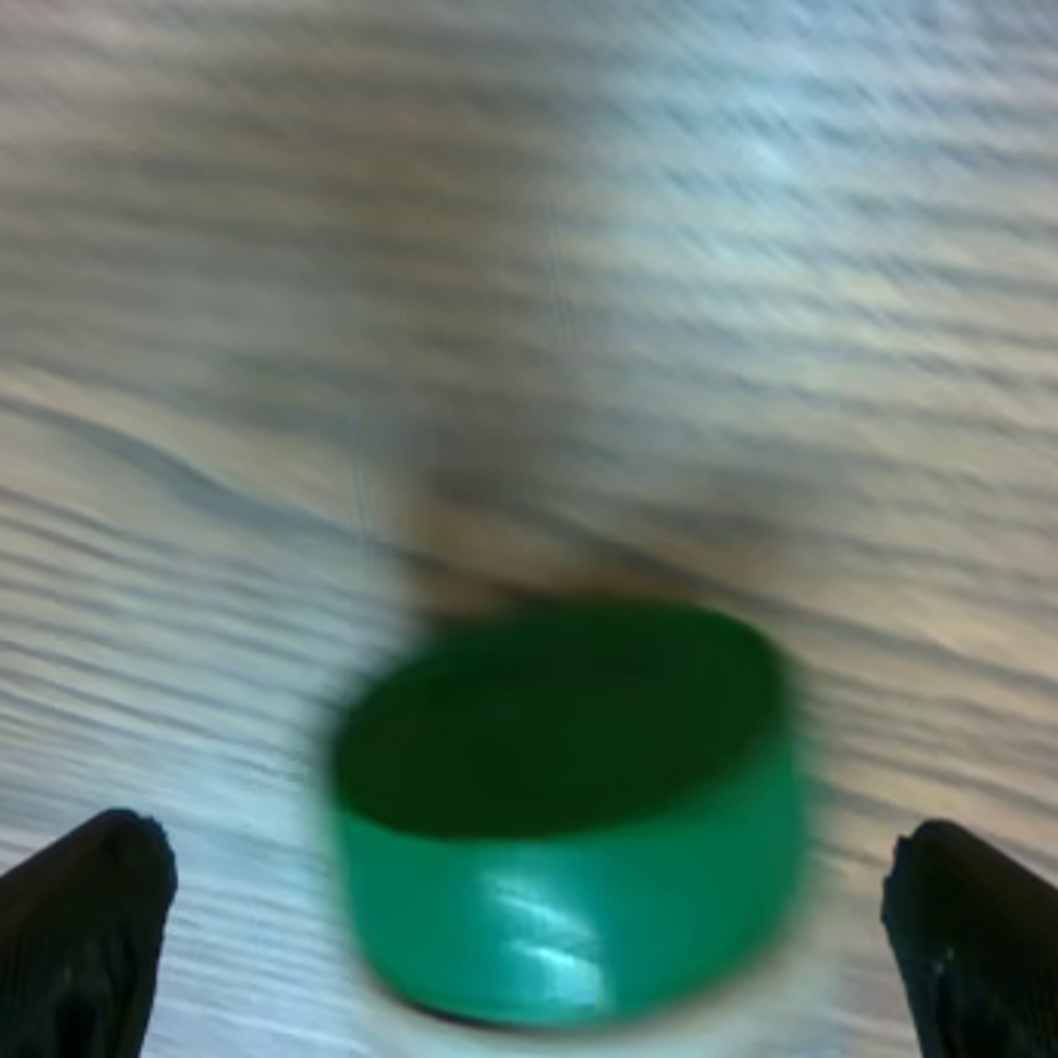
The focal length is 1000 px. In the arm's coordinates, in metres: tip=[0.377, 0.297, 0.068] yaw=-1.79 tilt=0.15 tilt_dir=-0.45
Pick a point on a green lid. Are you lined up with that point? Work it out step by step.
Green lid: pixel (639, 847)
Going straight down, the gripper lands at: (524, 610)
Gap right in the picture: about 0.013 m
Gap up in the picture: about -0.013 m
Picture right, in the arm's axes = (cos(yaw), sin(yaw)) = (cos(-1.79), sin(-1.79)) = (-0.217, -0.976)
Picture up, in the arm's axes = (-sin(yaw), cos(yaw)) = (0.976, -0.217)
Move = gap right * picture right + gap up * picture up = 0.013 * (-0.217, -0.976) + (-0.013) * (0.976, -0.217) = (-0.016, -0.010) m
New position = tip + move = (0.377, 0.297) + (-0.016, -0.010) = (0.361, 0.287) m
Length of the move = sqrt((-0.016)^2 + (-0.010)^2) = 0.019 m
Lined up (within 0.02 m)? 0.019 < 0.02, so yes
